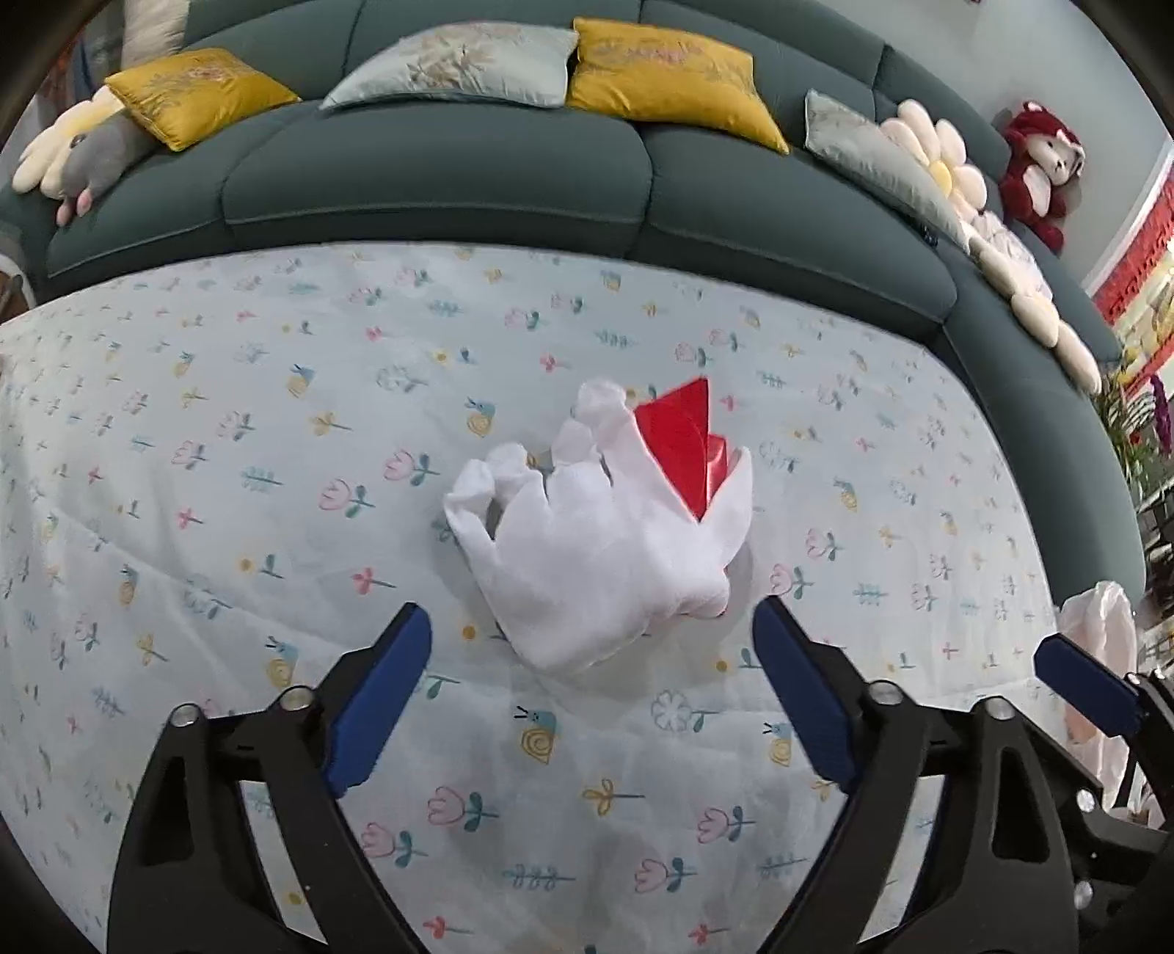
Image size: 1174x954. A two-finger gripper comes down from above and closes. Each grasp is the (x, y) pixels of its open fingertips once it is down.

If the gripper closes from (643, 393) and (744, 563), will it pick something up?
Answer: Yes

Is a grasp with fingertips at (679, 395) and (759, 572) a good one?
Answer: No

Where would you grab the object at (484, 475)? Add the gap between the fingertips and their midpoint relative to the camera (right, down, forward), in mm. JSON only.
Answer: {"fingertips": [[653, 397], [733, 581]], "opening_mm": 90, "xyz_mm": [43, 2, 185]}

